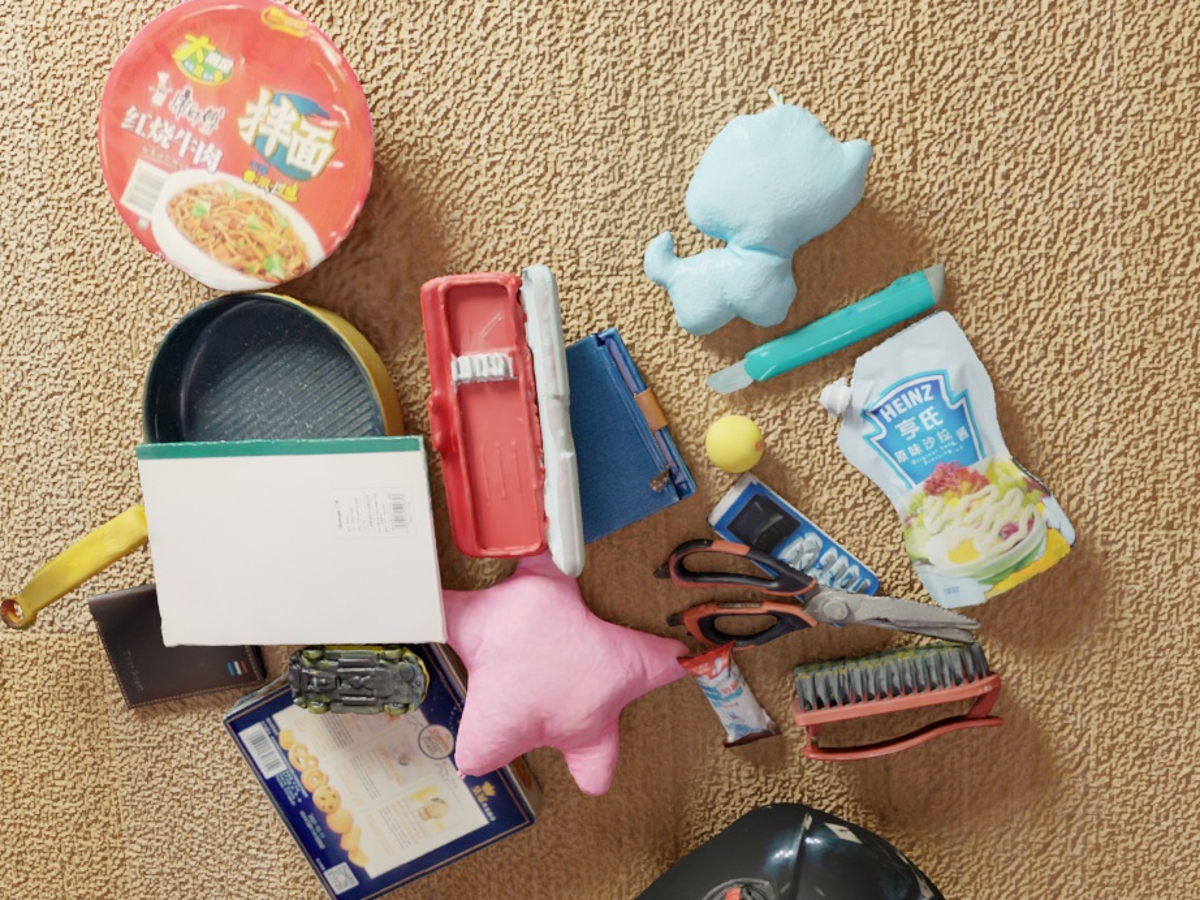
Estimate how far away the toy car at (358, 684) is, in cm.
85.3
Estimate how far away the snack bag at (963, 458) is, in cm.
82.3
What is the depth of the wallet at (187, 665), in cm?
92.4
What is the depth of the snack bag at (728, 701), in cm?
86.7
